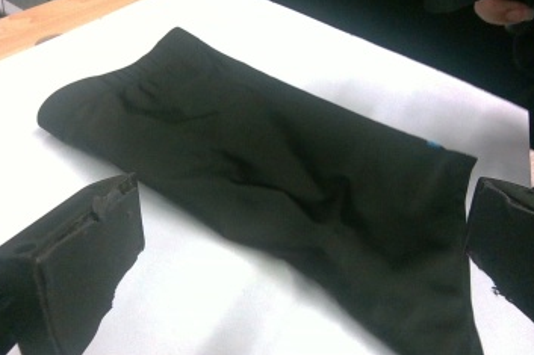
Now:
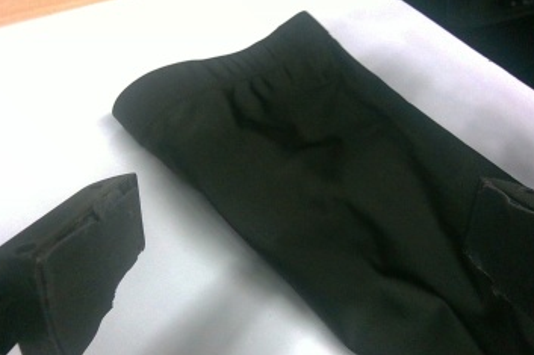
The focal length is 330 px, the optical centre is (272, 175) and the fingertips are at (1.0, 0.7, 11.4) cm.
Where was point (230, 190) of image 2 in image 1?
[132, 157]
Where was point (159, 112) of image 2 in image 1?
[68, 115]
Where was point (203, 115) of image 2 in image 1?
[101, 111]
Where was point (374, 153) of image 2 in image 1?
[242, 115]
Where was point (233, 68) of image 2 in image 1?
[124, 77]
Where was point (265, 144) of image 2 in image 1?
[155, 123]
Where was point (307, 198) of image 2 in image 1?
[191, 152]
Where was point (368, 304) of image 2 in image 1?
[230, 206]
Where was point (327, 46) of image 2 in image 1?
[199, 49]
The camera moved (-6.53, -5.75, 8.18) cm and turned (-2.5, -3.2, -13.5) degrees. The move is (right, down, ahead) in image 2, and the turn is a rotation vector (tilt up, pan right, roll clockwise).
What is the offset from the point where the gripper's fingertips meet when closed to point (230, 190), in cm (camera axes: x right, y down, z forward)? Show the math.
In image 1: (132, 157)
Lens distortion: small
With the camera's turn undone = (132, 157) rotated by (2.5, 3.2, 13.5) degrees = (162, 114)
Disparity in y = 114 - 190 = -76 px
Pixels from centre = 114 - 175 = -61 px
Depth = (focal length * move down - pixels from centre * move ahead) / disparity = (330 * (-5.75) - (-61) * 8.18) / (-76) = (-1897.5 - (-498.98)) / (-76) = -1398.52 / (-76) = 18.4 cm
Right of the camera = (x - centre x) * depth / focal length = (230 - 272) * 18.4 / 330 = -2.3 cm
Down from the camera = (y - centre y) * depth / focal length = (190 - 175) * 18.4 / 330 = 0.8 cm
Offset = (right, down, depth) - fingertips = (-2.3, 0.8, 18.4) - (1.0, 0.7, 11.4) = (-3.3, 0.1, 7.0) cm
Is that point where the fingertips would close? no
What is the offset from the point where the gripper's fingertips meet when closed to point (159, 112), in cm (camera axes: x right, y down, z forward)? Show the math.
In image 1: (68, 115)
Lens distortion: small
With the camera's turn undone = (68, 115) rotated by (2.5, 3.2, 13.5) degrees = (111, 59)
Disparity in y = 59 - 112 = -53 px
Pixels from centre = 59 - 175 = -116 px
Depth = (focal length * move down - pixels from centre * move ahead) / disparity = (330 * (-5.75) - (-116) * 8.18) / (-53) = (-1897.5 - (-948.88)) / (-53) = -948.62 / (-53) = 17.9 cm
Right of the camera = (x - centre x) * depth / focal length = (159 - 272) * 17.9 / 330 = -6.1 cm
Down from the camera = (y - centre y) * depth / focal length = (112 - 175) * 17.9 / 330 = -3.4 cm
Offset = (right, down, depth) - fingertips = (-6.1, -3.4, 17.9) - (1.0, 0.7, 11.4) = (-7.1, -4.1, 6.5) cm
Is that point where the fingertips would close? no
